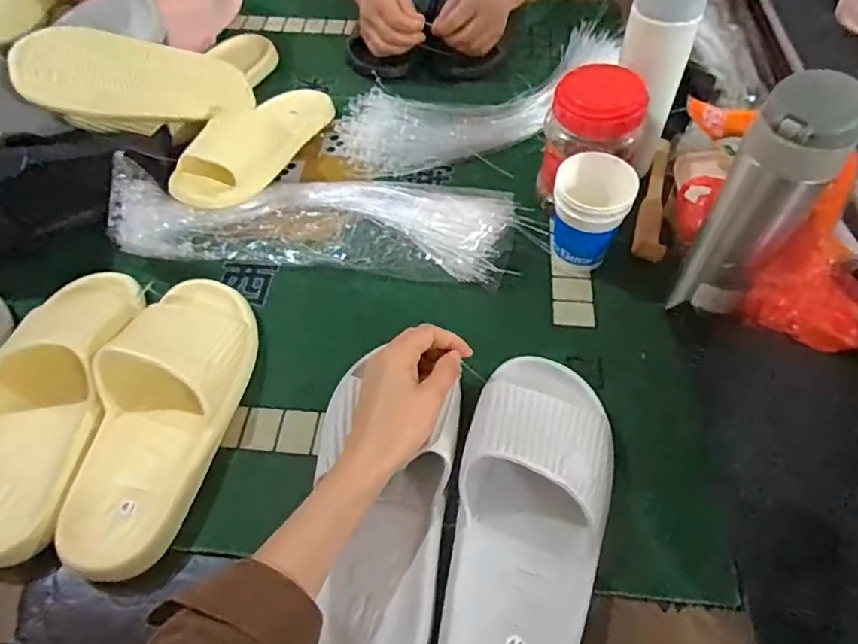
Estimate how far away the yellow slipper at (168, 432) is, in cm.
47.7
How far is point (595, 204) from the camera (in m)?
0.53
